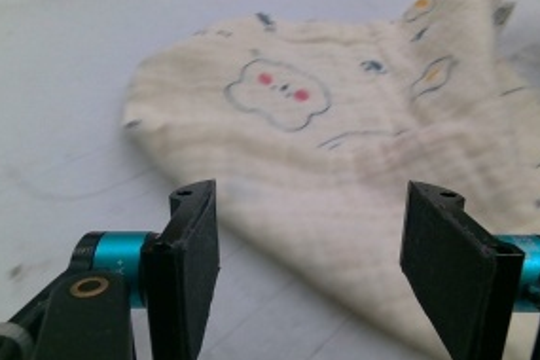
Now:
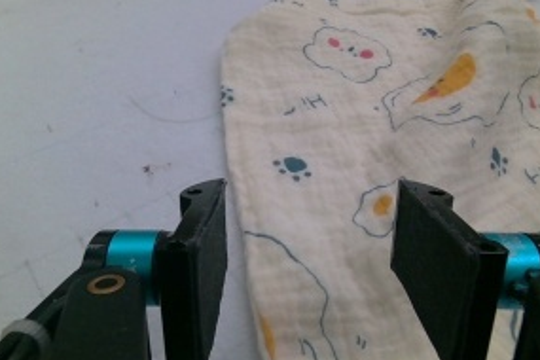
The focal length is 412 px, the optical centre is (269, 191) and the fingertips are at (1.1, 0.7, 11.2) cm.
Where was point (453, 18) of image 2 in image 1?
[401, 46]
